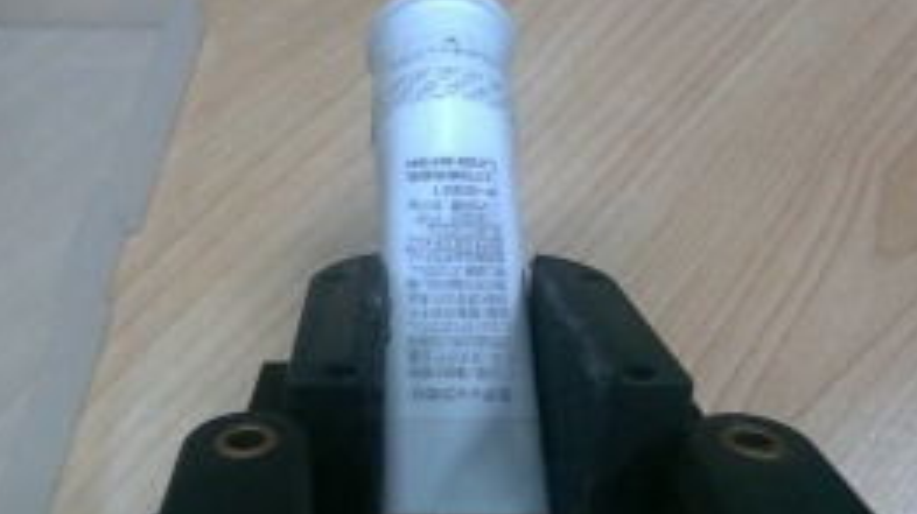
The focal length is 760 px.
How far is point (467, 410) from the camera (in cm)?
9.3
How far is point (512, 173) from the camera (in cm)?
11.6
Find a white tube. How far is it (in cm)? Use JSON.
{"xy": [463, 466], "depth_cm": 9.0}
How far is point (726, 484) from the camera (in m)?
0.066
